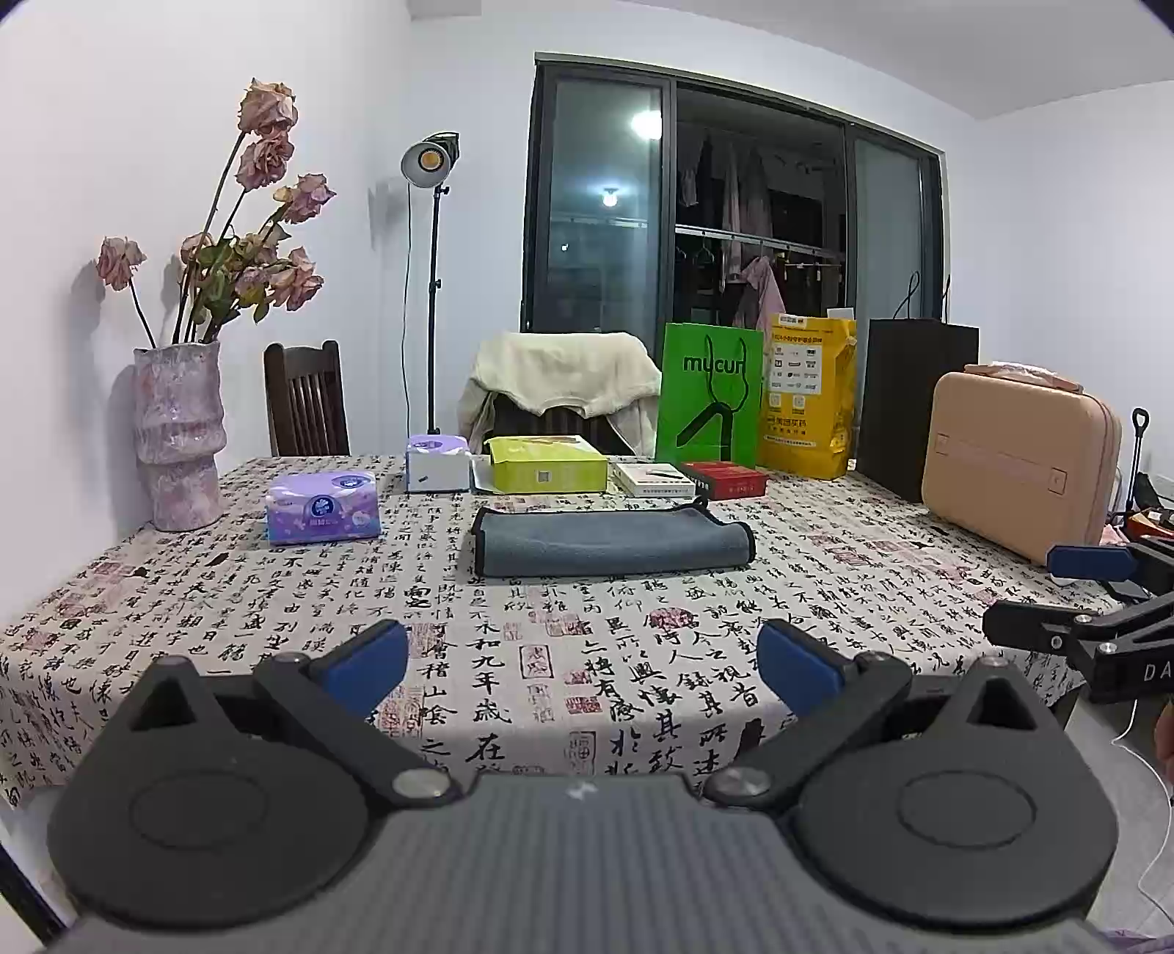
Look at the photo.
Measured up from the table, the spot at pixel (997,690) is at 18.0 centimeters.
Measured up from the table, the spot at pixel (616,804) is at 18.0 centimeters.
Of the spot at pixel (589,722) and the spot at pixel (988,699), the spot at pixel (589,722) is lower.
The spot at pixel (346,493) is 5.8 centimeters above the table.
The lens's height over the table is 23.0 centimeters.
